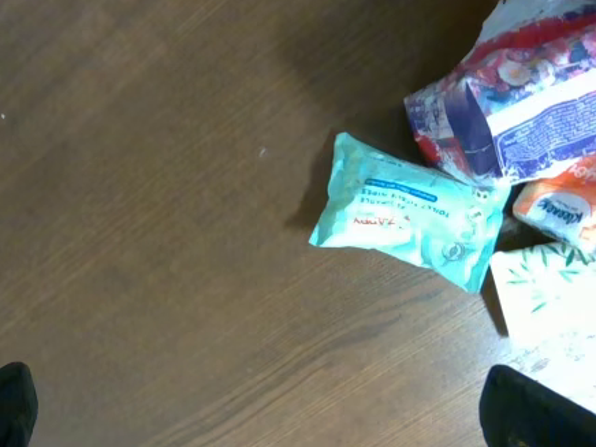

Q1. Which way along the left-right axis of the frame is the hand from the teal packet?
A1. Left

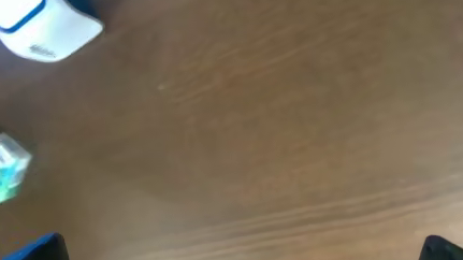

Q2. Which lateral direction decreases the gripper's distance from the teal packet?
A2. Left

